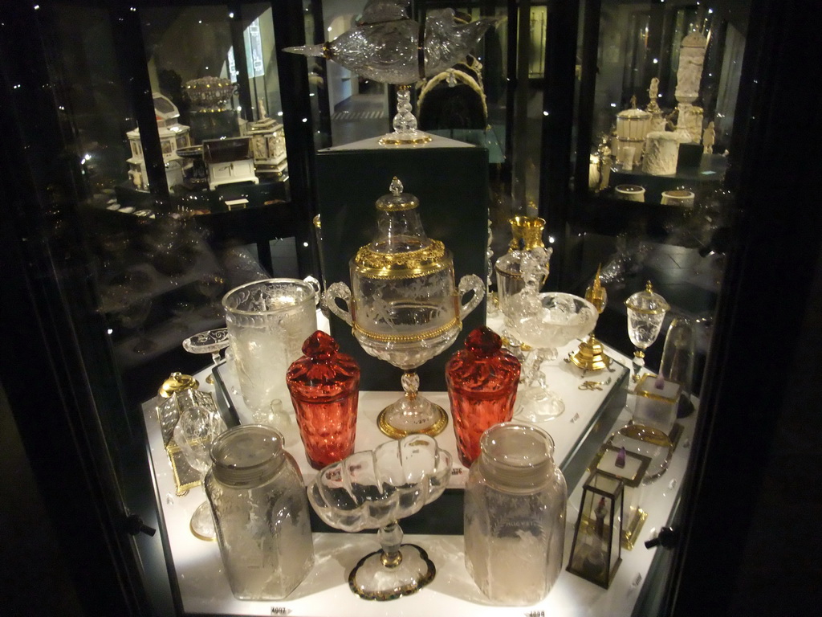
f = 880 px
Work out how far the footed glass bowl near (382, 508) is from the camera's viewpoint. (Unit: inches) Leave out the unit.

41.6

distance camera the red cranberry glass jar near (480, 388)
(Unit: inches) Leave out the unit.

46.2

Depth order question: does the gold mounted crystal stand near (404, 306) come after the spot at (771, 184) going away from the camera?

Yep.

